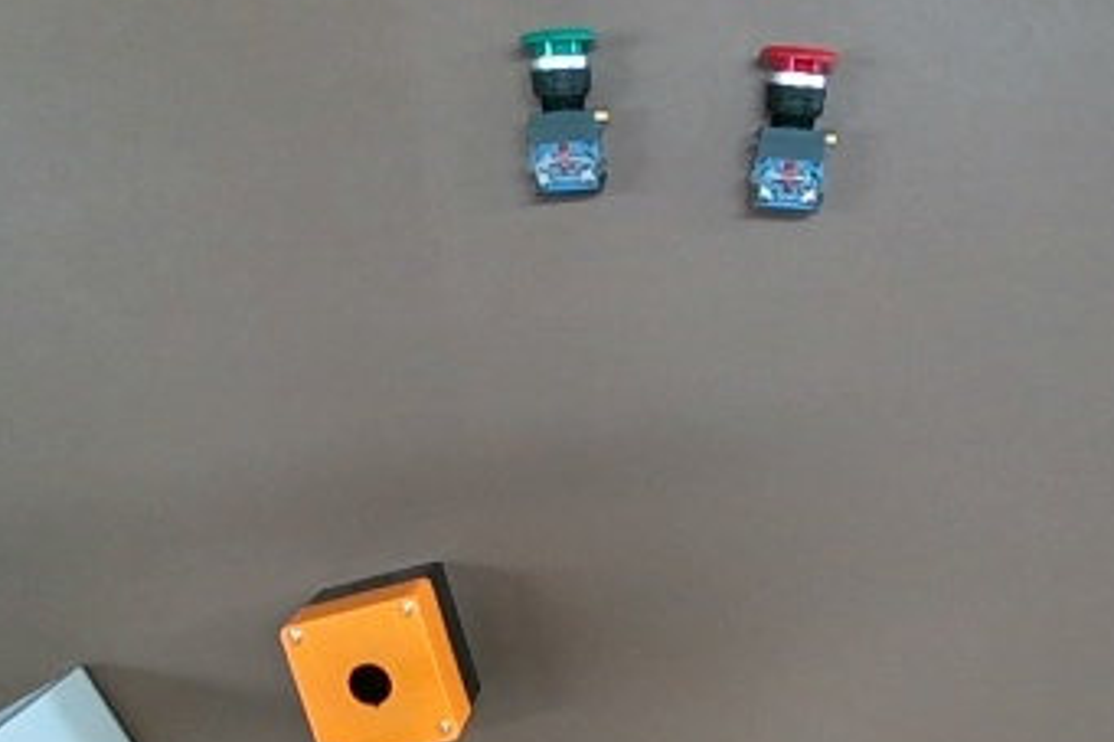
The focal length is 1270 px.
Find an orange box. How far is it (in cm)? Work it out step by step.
Location: (380, 655)
Opposite edges: (299, 692), (466, 645)
Size in pixels = √((466 - 299)² + (692 - 645)²) = 173 px
Actual size ≈ 8.5 cm
Distance from the camera = focal length · actual size / size in pixels = 1270 · 8.5 / 173 = 62.4 cm
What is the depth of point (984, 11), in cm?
61.8
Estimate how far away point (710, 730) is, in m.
0.689
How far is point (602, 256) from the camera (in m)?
0.646
